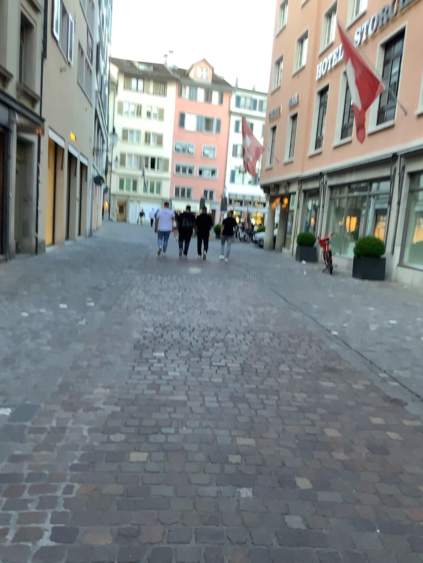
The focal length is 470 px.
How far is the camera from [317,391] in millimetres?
3576

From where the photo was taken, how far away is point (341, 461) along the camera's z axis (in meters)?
2.47

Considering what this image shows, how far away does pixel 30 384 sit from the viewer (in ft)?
11.1

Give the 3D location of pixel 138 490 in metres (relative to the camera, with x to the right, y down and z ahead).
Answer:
(-0.32, 0.97, 2.11)

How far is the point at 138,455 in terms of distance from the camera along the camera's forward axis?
242cm

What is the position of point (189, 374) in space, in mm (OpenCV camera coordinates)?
(-170, 792, 3756)

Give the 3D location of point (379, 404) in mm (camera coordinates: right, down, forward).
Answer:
(1217, 937, 3389)

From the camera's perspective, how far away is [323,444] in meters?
2.67

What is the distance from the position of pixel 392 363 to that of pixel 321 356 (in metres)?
0.66

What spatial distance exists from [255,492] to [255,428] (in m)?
0.69

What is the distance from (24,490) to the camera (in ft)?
6.76

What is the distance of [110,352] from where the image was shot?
4238mm

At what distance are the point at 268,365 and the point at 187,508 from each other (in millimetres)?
2243

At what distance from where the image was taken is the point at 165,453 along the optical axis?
2.45 m

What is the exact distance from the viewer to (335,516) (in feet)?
6.58

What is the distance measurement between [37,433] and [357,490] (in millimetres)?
1714
